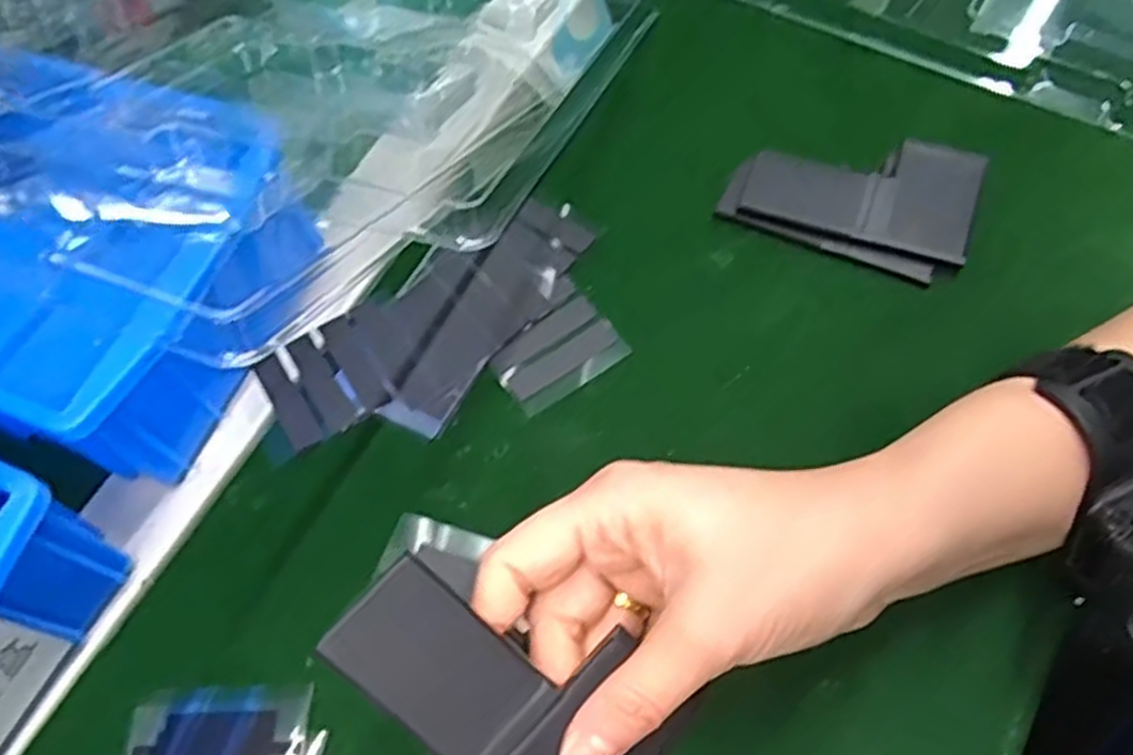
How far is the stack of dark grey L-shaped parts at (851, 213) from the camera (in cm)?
35.8
